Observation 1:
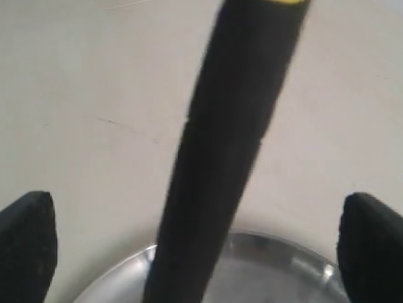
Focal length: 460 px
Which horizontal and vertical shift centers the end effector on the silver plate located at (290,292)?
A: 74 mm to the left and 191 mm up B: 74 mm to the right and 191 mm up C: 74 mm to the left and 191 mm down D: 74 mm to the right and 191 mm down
D
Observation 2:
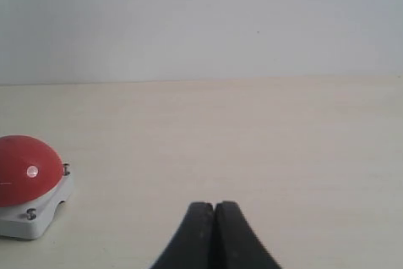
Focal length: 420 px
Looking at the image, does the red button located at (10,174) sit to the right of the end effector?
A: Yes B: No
B
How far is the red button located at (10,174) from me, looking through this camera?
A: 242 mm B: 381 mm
B
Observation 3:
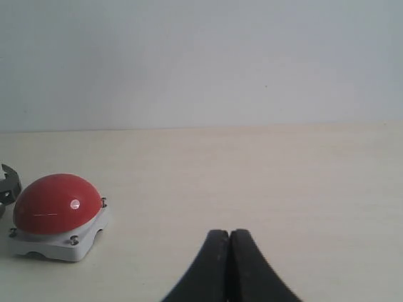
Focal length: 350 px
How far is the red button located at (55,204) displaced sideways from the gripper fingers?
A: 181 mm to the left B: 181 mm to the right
A
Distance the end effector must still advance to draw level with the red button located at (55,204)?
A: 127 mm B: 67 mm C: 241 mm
C
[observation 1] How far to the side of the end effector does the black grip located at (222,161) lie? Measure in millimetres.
5 mm to the right.
